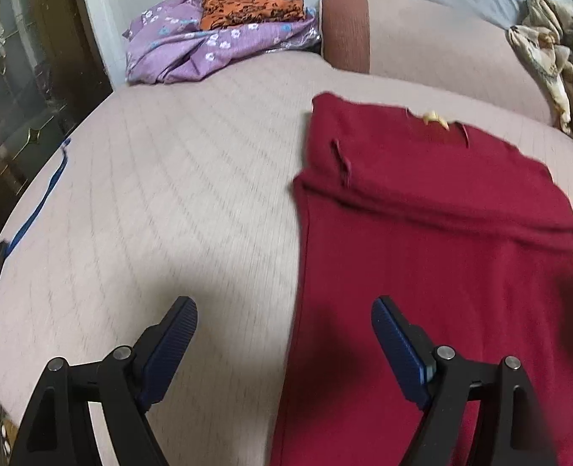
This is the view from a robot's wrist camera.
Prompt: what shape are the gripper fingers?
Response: They're bent, angular fingers with blunt rounded tips.

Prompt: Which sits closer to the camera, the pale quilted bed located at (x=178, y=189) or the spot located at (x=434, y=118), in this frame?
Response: pale quilted bed

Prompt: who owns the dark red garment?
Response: can't tell from the photo

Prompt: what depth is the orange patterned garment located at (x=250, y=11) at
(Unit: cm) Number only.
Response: 46.9

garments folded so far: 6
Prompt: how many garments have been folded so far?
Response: 6 garments

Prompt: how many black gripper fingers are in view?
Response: two

